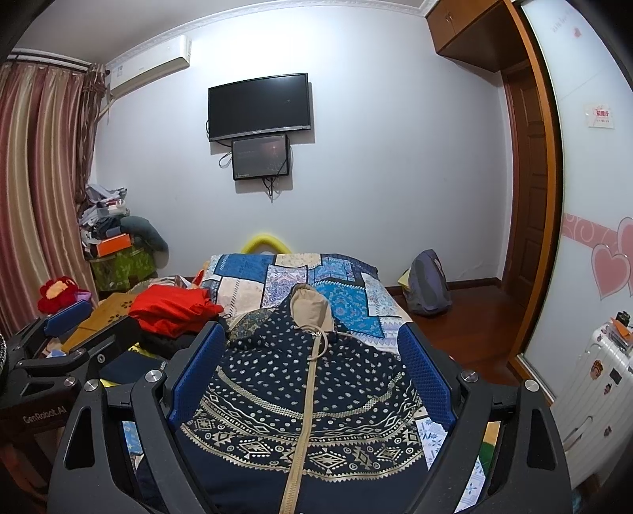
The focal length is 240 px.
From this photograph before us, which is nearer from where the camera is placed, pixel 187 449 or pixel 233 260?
pixel 187 449

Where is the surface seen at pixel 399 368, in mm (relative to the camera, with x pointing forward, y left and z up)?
(469, -197, -230)

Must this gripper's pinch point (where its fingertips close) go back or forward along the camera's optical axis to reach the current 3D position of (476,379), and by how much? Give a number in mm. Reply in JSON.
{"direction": "back", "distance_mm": 57}

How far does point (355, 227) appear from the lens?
170.6 centimetres

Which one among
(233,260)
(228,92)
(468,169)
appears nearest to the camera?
(233,260)

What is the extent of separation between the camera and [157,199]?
1.637m

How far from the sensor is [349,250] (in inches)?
69.38

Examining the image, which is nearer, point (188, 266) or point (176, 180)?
point (176, 180)

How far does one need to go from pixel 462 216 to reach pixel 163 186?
2379 millimetres

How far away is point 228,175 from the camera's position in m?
1.594

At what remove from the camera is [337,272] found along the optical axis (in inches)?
37.20

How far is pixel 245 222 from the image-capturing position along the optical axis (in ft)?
5.593

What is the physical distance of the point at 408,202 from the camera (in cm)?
163.3

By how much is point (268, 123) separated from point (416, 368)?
165.9 centimetres

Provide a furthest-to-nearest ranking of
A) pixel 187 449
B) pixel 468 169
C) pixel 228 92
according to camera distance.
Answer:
1. pixel 468 169
2. pixel 228 92
3. pixel 187 449

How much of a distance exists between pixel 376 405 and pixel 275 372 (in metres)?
0.217

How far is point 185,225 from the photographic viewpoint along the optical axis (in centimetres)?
171.2

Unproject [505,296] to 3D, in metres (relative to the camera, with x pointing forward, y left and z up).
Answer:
(1.607, -1.704, -0.295)

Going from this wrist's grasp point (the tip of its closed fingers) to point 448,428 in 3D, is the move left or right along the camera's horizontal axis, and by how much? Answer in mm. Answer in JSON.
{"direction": "right", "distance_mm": 49}

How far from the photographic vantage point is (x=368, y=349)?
54.8cm

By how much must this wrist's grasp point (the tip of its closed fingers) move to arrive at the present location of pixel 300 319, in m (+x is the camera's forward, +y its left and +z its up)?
(0.507, 0.025, -0.113)

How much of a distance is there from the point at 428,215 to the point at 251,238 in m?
1.327

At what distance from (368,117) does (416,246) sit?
1.024m

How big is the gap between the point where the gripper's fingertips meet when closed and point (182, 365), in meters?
0.070

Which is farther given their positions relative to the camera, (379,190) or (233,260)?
(379,190)

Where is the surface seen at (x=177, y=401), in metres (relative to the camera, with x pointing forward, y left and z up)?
(0.066, 0.046, -0.049)

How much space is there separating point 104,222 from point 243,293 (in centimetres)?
136.5
